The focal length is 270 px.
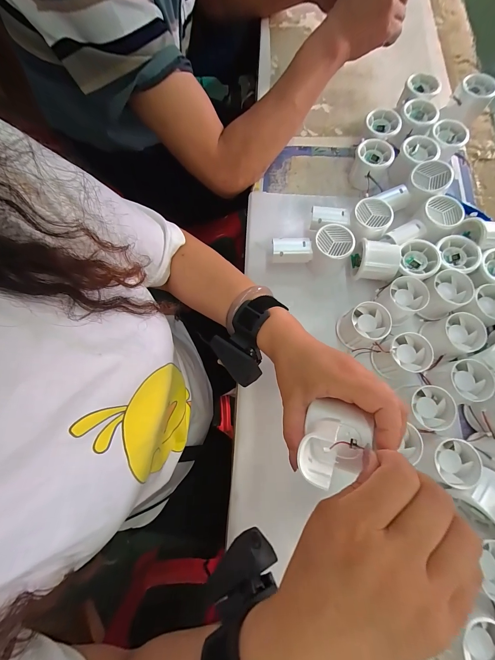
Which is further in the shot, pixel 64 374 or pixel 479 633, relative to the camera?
pixel 479 633

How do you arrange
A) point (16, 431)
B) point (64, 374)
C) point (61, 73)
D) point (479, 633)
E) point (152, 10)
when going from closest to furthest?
point (16, 431) → point (64, 374) → point (479, 633) → point (152, 10) → point (61, 73)

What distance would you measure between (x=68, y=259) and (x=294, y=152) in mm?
448

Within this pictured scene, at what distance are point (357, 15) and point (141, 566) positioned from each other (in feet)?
4.386

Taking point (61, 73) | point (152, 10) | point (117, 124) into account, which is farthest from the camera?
point (117, 124)

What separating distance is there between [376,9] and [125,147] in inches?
16.90

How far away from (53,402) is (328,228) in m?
0.367

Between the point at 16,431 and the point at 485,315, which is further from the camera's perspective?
the point at 485,315

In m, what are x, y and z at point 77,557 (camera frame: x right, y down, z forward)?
(-0.127, 0.169, 0.197)

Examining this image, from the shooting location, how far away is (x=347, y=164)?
458 millimetres

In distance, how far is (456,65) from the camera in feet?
1.779

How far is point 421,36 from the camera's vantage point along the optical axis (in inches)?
20.65

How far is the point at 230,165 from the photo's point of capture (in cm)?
40.5

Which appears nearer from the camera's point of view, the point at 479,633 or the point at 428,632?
the point at 428,632

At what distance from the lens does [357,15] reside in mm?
366

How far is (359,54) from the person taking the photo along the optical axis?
0.399 m

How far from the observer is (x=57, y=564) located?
0.186 m

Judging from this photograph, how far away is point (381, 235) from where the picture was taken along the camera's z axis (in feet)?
1.252

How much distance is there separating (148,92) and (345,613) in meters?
0.512

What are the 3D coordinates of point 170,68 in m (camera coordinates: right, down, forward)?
(-0.096, -0.325, 0.330)

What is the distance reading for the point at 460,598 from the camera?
0.129 metres

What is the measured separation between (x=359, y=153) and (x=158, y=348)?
1.383 feet

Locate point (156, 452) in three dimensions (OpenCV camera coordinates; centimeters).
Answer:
(-9.6, 13.0, 28.1)
